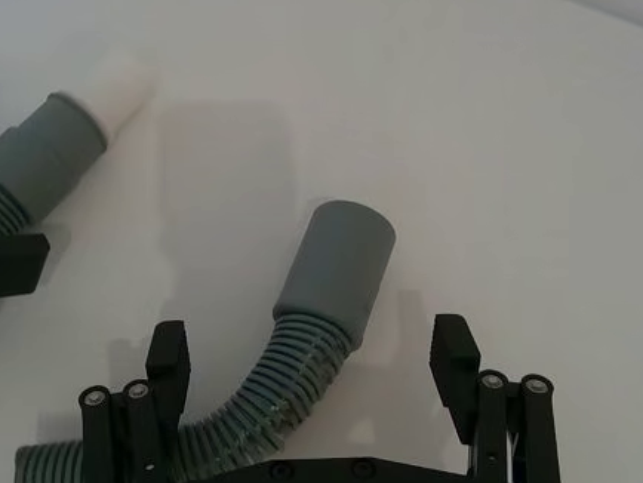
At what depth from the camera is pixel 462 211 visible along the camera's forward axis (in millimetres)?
212

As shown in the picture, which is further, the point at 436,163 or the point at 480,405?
the point at 436,163

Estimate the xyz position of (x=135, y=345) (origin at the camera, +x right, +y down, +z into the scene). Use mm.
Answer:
(-59, 33, 180)

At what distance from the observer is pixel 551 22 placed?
25.3cm

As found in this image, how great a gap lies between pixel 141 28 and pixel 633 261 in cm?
20.4

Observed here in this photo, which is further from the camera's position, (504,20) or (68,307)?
(504,20)

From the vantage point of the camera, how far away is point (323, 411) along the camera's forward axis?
0.588 ft

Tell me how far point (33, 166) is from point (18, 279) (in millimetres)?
44

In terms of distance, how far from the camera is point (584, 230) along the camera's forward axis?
214 mm

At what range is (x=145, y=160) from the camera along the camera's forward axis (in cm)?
20.6

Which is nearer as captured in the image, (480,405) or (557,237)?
(480,405)

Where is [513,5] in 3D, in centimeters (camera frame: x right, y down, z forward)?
(8.1, -10.0, 25.5)

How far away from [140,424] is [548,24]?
226 mm

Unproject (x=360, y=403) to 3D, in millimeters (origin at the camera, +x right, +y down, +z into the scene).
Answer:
(12, 51, 181)

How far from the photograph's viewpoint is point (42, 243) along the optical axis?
15.2cm

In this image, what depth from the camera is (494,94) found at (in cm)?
23.4

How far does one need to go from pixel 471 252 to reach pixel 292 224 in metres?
0.063

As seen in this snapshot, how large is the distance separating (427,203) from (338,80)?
0.198ft

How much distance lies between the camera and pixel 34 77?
215 mm

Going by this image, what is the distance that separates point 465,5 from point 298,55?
7.7cm

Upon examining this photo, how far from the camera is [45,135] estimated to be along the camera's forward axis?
18.0cm
